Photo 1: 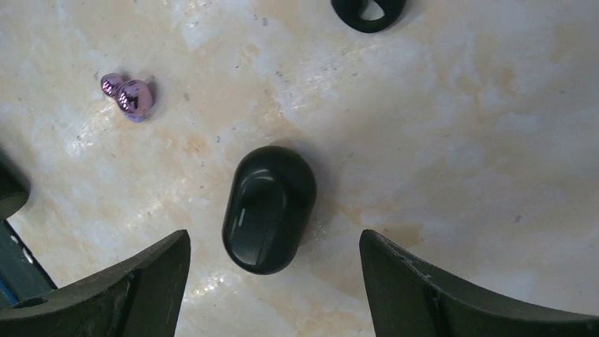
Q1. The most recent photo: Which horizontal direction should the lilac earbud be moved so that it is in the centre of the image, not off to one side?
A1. right

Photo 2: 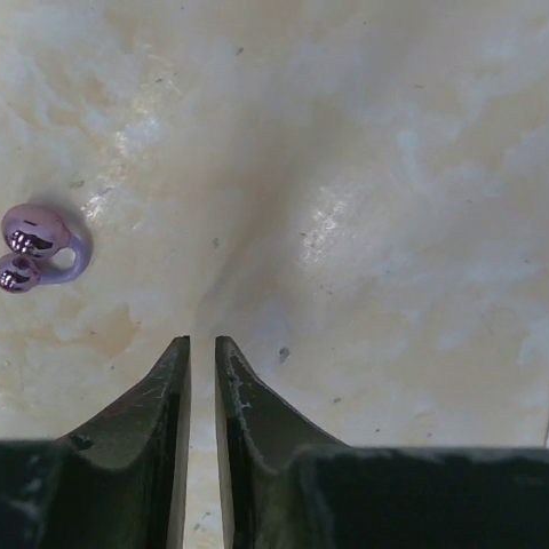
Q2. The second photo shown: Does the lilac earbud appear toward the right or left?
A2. left

